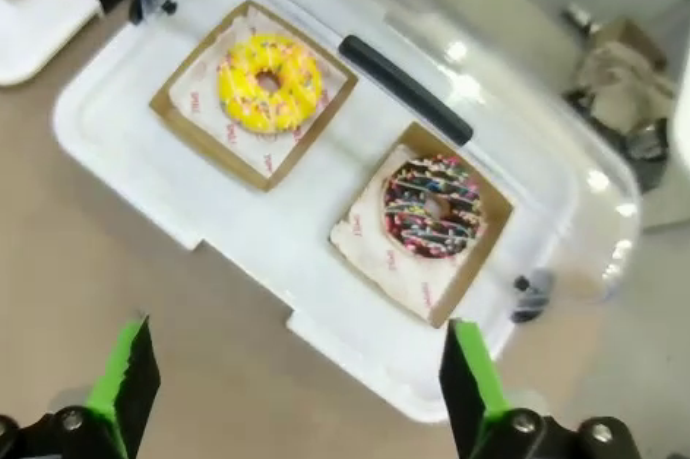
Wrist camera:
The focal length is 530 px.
**Question:** If one person said the chocolate donut located at column 433, row 211 is left of the yellow donut located at column 266, row 60 and another said the yellow donut located at column 266, row 60 is left of the chocolate donut located at column 433, row 211, which claim would be right, the first claim or the second claim?
**Answer:** the second claim

**Question:** If I tell someone standing where the camera is to look right of the chocolate donut located at column 433, row 211 to find the yellow donut located at column 266, row 60, is that correct advice?
**Answer:** no

